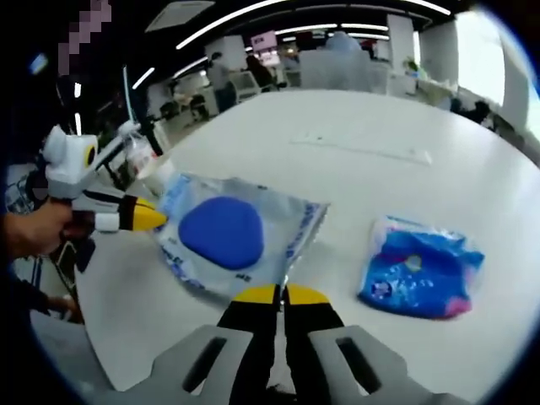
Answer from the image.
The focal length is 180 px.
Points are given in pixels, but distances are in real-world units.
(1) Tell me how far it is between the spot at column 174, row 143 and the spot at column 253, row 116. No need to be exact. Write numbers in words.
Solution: one hundred thirty-one inches
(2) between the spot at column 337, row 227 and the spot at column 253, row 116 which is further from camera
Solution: the spot at column 253, row 116
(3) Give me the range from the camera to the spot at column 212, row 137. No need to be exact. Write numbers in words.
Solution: nineteen inches
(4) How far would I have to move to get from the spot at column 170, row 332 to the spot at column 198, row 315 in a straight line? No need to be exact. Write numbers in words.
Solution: two inches
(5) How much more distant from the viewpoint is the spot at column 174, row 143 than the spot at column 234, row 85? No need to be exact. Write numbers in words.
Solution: twenty-nine inches
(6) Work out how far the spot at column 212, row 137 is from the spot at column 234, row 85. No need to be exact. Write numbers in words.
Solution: ninety-eight inches
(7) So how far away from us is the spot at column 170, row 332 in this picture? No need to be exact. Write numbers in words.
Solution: five inches
